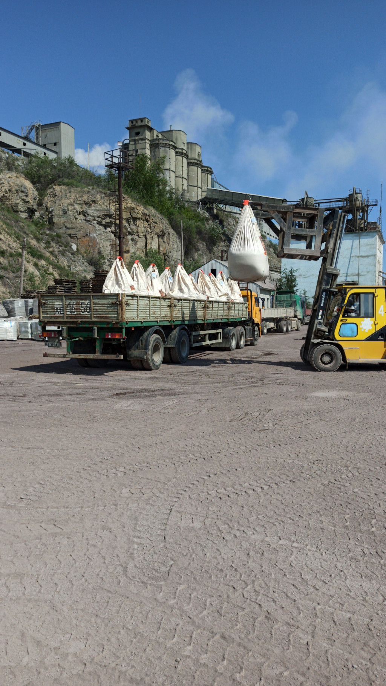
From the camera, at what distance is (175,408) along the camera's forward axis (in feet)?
26.2

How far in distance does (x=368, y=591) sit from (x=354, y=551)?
1.51ft

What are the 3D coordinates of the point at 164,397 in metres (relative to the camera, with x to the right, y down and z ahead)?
(-0.56, 1.06, 8.99)

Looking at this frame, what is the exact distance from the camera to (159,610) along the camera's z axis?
260cm

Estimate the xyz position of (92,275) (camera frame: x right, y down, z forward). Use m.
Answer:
(-9.10, -6.13, 41.44)

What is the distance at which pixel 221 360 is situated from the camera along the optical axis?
51.1ft

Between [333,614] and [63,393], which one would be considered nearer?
[333,614]

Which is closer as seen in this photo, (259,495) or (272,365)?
(259,495)

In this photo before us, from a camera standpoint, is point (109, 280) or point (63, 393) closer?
point (63, 393)

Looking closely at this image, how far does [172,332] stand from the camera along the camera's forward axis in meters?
14.0

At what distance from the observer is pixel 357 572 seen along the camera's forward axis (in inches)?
118

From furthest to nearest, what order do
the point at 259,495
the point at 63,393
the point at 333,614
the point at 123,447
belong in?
the point at 63,393
the point at 123,447
the point at 259,495
the point at 333,614

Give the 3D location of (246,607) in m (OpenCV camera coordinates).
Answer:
(0.31, 1.51, 2.63)

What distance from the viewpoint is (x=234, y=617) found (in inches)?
100

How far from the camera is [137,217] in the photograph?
50.8 meters

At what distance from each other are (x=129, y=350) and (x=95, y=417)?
16.7 feet

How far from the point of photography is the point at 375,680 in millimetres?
2146

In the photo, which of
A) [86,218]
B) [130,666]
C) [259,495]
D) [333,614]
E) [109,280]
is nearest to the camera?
[130,666]

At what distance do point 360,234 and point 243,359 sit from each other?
144ft

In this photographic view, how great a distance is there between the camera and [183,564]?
3.08 m

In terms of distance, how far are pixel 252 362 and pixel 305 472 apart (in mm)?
9823

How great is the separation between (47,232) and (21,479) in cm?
4136

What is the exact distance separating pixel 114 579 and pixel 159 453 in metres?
2.59
